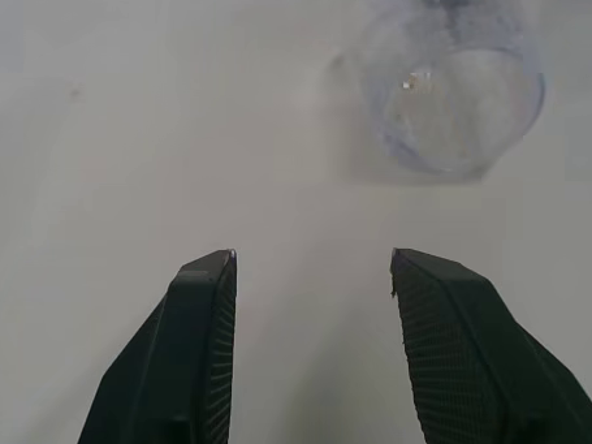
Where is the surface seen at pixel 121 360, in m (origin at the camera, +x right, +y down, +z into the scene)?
(-0.024, 0.019, 0.069)

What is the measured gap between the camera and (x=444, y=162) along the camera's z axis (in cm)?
20.4

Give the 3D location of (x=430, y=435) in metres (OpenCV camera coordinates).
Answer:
(0.021, 0.034, 0.082)

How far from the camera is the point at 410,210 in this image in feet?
0.627

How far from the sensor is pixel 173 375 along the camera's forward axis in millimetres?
64

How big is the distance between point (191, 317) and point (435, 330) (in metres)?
0.037

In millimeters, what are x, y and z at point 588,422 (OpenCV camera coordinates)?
(35, 24, 62)

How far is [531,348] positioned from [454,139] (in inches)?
6.05

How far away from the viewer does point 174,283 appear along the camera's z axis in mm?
79

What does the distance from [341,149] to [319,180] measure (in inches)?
0.78

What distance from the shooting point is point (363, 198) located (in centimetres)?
19.4

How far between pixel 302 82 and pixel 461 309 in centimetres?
17.7

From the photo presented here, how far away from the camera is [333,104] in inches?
8.82

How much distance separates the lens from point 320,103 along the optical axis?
0.225 meters

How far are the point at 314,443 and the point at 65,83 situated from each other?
0.208 meters

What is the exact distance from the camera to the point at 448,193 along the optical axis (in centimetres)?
19.8

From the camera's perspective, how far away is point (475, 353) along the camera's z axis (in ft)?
0.218
